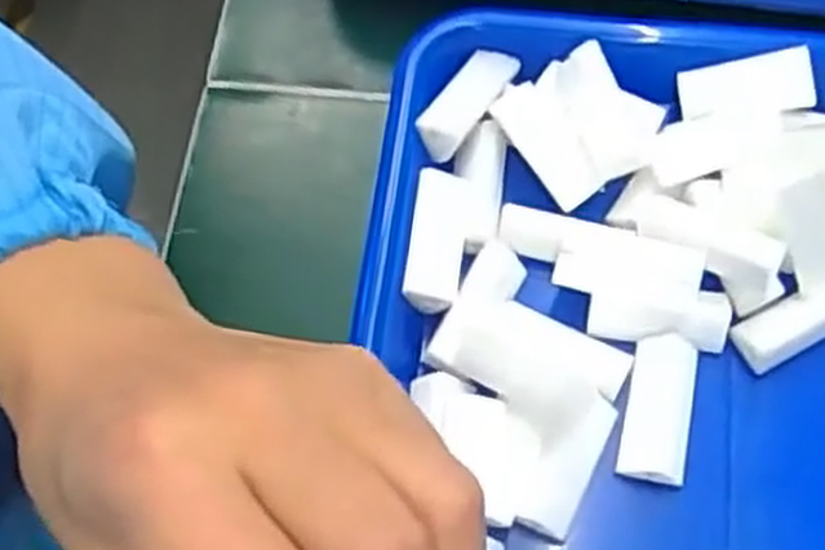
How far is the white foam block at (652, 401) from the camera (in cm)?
32.5
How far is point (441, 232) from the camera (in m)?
0.34
